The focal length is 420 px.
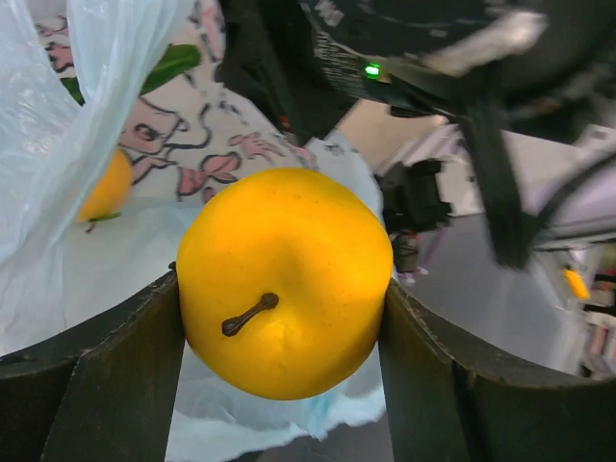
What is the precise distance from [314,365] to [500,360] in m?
0.060

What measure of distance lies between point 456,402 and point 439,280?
619 millimetres

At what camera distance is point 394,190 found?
1.720 feet

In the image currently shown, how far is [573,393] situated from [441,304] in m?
0.644

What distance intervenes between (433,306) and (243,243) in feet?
1.877

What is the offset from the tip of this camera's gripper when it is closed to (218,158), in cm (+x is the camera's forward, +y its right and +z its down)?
(32.5, -9.4, -10.2)

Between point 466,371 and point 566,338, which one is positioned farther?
point 566,338

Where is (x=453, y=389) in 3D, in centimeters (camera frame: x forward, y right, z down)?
(7.1, 2.5, 2.7)

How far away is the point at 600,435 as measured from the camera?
0.137ft

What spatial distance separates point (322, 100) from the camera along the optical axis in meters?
0.191

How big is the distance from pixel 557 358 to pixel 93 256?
33.56 inches

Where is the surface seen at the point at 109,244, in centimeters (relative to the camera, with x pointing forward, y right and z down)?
(39.1, -19.0, 1.3)

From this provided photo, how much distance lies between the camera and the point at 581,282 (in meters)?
0.943

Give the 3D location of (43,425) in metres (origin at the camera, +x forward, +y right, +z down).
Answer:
(0.061, -0.040, 0.029)

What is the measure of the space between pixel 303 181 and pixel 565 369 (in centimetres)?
92.3

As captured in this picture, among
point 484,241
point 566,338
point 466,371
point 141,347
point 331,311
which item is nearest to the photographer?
point 466,371

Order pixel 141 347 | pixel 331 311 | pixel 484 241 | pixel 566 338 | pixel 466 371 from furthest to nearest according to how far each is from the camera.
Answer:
pixel 566 338 → pixel 484 241 → pixel 331 311 → pixel 141 347 → pixel 466 371

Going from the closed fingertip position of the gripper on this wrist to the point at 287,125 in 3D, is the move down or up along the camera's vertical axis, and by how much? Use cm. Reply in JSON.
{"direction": "up", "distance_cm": 6.7}

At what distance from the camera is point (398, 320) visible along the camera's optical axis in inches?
4.35

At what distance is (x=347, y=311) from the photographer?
12.2cm

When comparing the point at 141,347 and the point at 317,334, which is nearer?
the point at 141,347

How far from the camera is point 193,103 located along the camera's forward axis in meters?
0.471

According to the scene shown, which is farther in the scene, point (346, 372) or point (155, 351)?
point (346, 372)

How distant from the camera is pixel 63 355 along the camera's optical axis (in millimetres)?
75

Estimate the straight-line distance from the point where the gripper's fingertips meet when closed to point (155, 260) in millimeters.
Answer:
301

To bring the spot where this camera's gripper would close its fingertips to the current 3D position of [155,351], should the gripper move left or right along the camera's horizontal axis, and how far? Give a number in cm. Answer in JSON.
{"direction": "left", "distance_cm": 3.1}

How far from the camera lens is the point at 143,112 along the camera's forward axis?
17.17 inches
